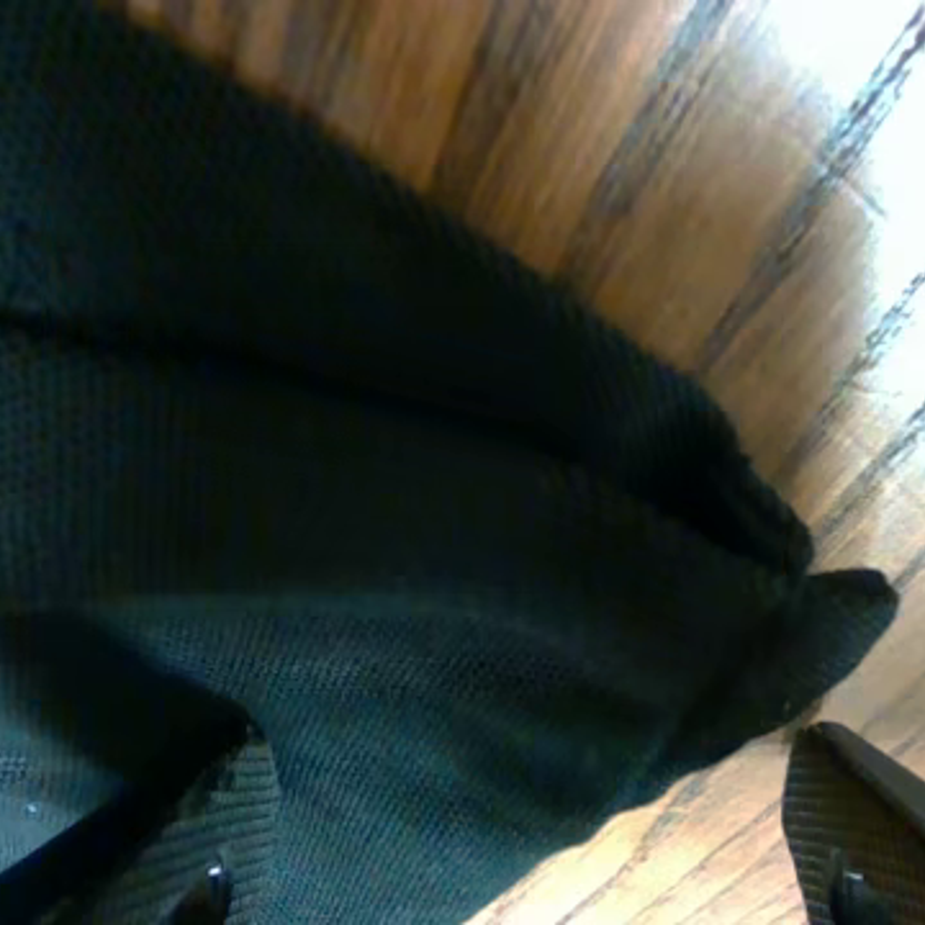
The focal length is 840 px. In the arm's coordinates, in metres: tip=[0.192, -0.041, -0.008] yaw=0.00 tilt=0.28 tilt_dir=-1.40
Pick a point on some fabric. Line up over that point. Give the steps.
Fabric: at (165, 420)
Spot straight below the gripper: (525, 765)
Offset right in the picture ≈ -0.026 m
Offset up in the picture ≈ 0.051 m
Picture right, in the arm's axes = (cos(yaw), sin(yaw)) = (cos(0.00), sin(0.00)) = (1.000, 0.000)
Picture up, in the arm's axes = (-sin(yaw), cos(yaw)) = (0.000, 1.000)
Move = offset right × picture right + offset up × picture up = -0.026 × (1.000, 0.000) + 0.051 × (0.000, 1.000) = (-0.026, 0.051) m
Target = tip + move = (0.192, -0.041) + (-0.026, 0.051) = (0.166, 0.010) m
Distance to move = √((-0.026)² + 0.051²) = 0.057 m
Lined up to begin with (within 0.02 m)? 0.057 ≥ 0.02, so no
